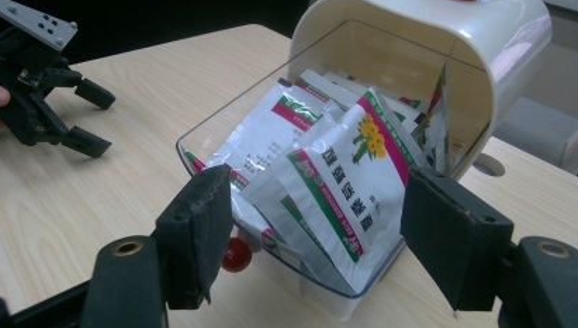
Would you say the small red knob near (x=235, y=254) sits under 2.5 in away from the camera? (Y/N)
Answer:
N.
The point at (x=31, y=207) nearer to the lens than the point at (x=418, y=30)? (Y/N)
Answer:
N.
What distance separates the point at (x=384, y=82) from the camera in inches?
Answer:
Approx. 9.0 in.
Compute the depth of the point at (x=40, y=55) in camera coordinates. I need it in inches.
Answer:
Approx. 11.3 in.
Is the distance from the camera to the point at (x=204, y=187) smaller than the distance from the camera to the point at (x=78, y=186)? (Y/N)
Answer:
Y.
